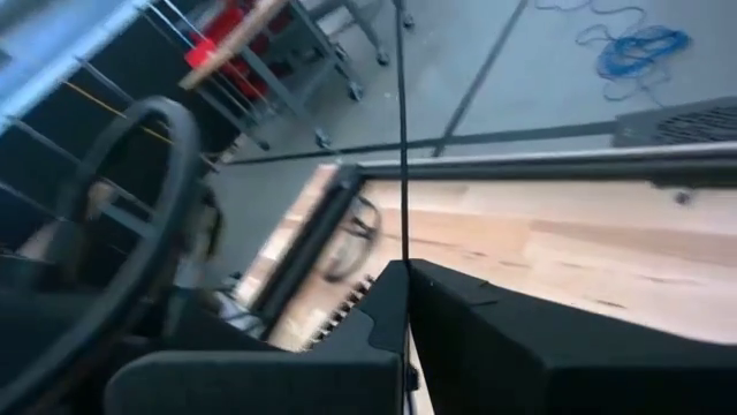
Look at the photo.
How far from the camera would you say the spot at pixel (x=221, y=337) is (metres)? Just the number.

0.18

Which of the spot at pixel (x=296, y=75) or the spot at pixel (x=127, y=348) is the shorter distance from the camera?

spot at pixel (x=127, y=348)

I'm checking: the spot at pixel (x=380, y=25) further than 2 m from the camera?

Yes

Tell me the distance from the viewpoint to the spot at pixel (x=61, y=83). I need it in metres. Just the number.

3.58

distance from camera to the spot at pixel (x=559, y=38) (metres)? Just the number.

2.02

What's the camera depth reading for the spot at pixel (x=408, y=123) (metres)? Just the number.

2.47

